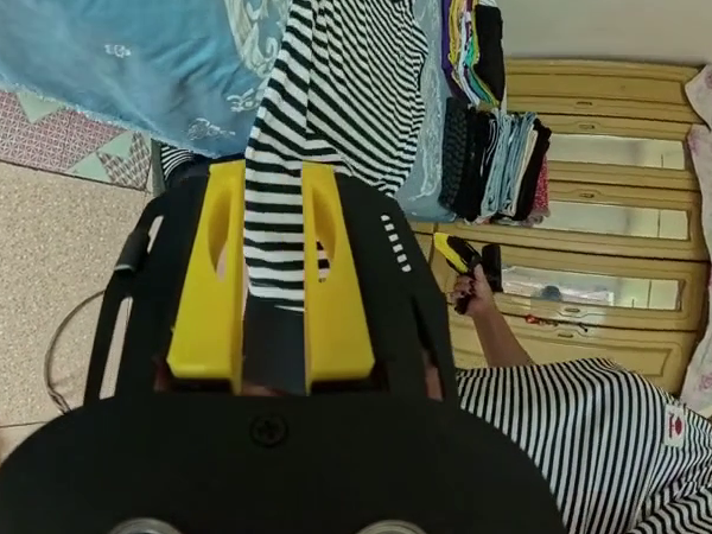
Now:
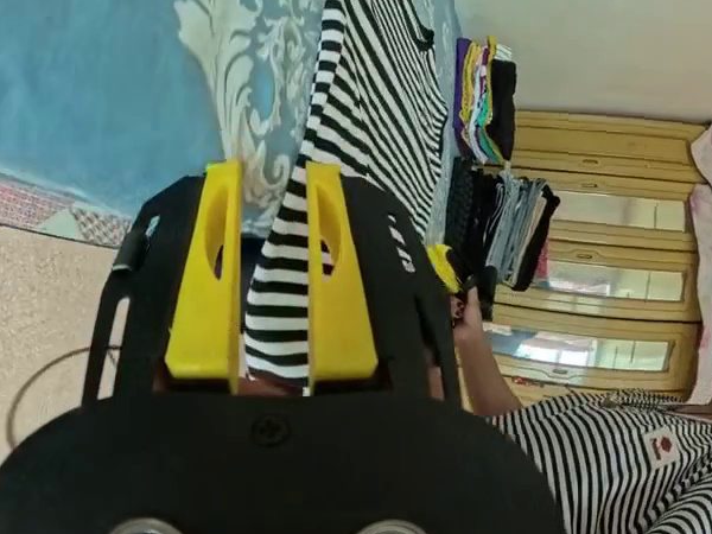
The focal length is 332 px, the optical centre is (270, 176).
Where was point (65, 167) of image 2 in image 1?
[132, 21]
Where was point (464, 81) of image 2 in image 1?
[451, 26]
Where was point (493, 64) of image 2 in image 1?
[477, 10]
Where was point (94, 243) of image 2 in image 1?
[119, 185]
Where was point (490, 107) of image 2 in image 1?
[477, 49]
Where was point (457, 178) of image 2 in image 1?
[451, 116]
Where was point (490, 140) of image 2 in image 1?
[480, 80]
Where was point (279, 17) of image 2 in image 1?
out of view
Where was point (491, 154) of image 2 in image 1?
[483, 95]
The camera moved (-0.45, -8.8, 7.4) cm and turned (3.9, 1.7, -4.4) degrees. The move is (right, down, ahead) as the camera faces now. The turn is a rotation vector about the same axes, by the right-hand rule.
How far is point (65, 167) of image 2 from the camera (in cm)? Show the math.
In image 1: (132, 21)
Lens distortion: too large to triangulate
Depth by eye ≈ 11.7 cm
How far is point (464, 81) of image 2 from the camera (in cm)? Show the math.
In image 1: (451, 26)
Lens distortion: too large to triangulate
Depth by eye ≈ 91.4 cm
